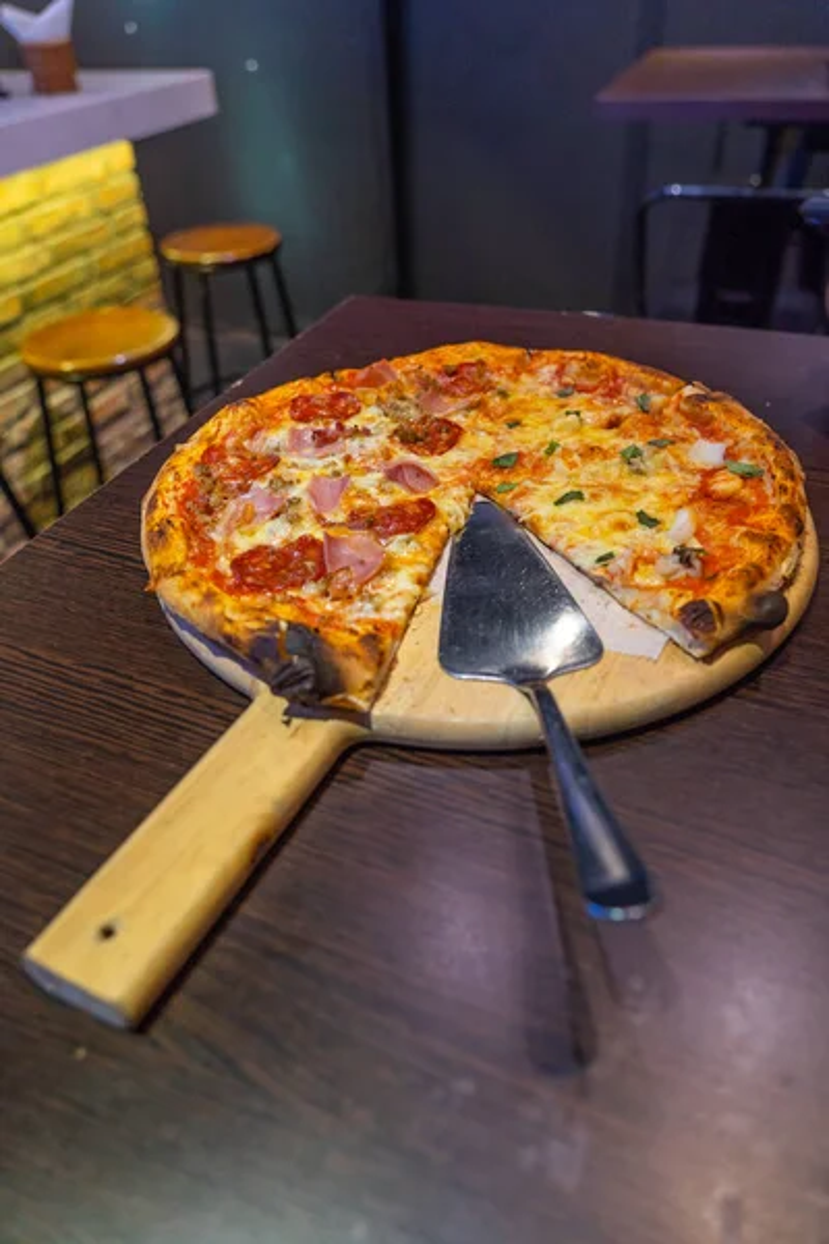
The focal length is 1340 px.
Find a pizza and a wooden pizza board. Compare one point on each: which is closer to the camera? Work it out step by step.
Pizza: pixel (411, 473), depth ≈ 72.1 cm
Wooden pizza board: pixel (291, 761), depth ≈ 54.0 cm
Comparison: 54.0 < 72.1
Closer: wooden pizza board
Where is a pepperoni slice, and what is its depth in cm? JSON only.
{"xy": [278, 567], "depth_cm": 65.0}
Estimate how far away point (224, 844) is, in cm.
50.4
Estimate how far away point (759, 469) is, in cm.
68.0
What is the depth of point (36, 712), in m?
0.596
